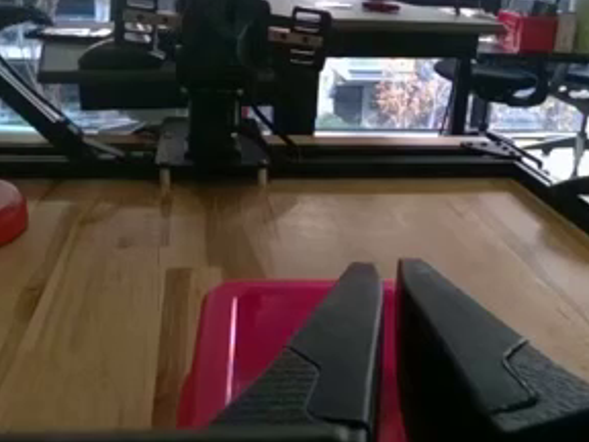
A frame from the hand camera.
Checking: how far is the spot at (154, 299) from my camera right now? 50.2 cm
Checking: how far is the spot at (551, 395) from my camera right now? 6.2 cm
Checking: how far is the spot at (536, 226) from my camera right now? 66.9 cm
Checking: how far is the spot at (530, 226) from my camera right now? 66.8 cm
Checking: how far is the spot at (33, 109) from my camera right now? 71.5 cm
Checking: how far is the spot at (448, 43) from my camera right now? 117.2 cm
